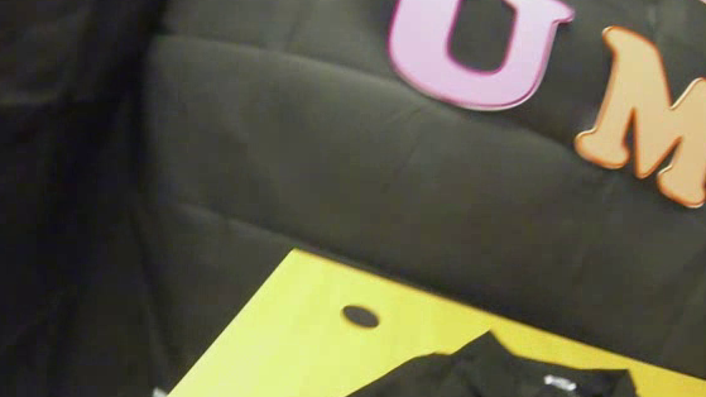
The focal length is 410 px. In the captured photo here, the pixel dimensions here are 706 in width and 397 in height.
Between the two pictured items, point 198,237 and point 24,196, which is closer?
point 24,196

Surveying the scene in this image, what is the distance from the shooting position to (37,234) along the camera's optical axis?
0.42 meters

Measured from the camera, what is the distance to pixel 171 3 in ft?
2.05

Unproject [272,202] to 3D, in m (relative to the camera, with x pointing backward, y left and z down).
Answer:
(-0.696, 0.142, 0.008)

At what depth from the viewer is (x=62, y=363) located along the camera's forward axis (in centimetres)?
49.7

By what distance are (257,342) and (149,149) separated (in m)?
0.53

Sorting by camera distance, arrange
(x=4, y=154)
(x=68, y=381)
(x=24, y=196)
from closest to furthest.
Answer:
(x=4, y=154) → (x=24, y=196) → (x=68, y=381)

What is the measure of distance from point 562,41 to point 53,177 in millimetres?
842

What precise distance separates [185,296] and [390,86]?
62.4 cm

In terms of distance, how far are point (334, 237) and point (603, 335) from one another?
1.896 ft

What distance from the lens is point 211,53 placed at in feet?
2.13

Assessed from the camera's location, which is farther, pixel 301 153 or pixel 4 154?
pixel 301 153

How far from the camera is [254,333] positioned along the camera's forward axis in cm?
38.0

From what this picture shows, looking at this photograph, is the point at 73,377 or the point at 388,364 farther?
the point at 73,377

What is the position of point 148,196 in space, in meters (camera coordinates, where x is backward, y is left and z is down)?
(-0.721, 0.403, -0.015)

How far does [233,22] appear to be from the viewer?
638 millimetres

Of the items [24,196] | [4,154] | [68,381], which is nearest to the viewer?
[4,154]

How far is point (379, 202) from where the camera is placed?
0.68 meters

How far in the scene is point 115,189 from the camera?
0.63m

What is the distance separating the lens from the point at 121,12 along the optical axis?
483 millimetres

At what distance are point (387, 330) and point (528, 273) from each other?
0.35 metres

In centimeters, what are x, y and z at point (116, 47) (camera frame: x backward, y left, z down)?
(-50.6, 34.7, -28.7)

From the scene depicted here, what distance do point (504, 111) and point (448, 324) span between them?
1.281 ft
